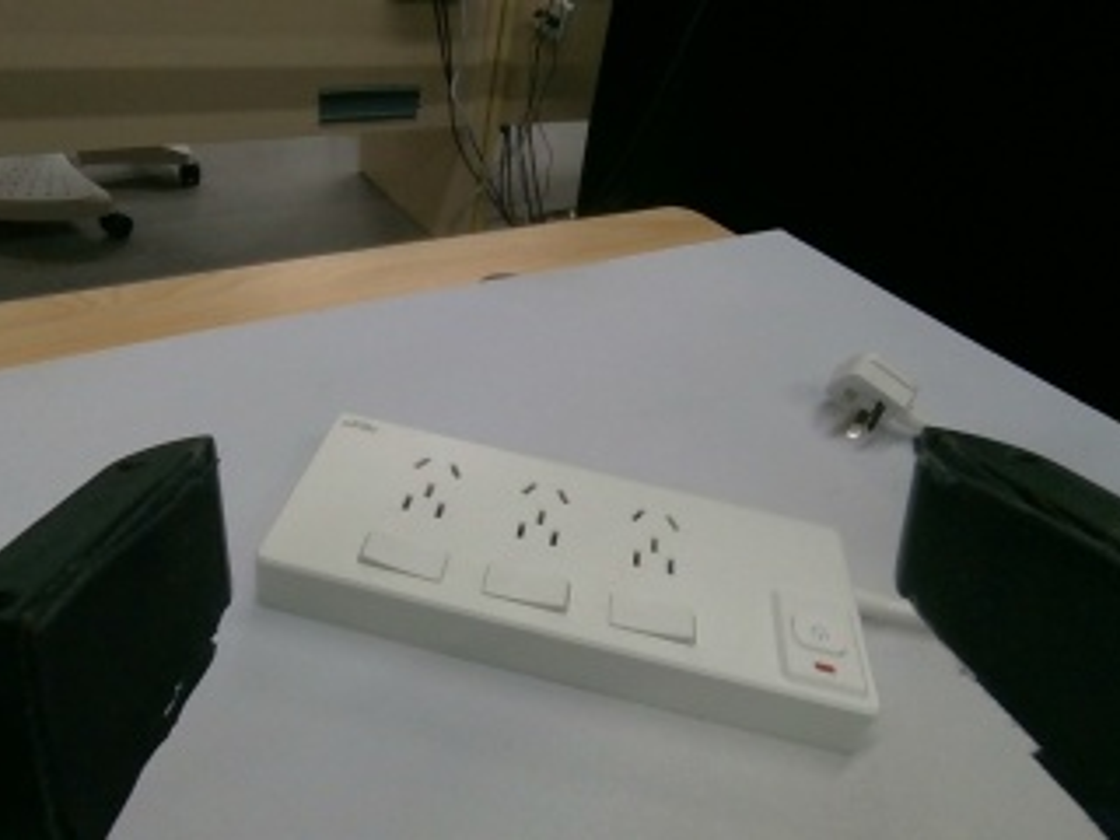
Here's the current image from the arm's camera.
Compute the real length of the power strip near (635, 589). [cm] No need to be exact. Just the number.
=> 21
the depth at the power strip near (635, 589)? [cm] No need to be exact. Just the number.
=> 27
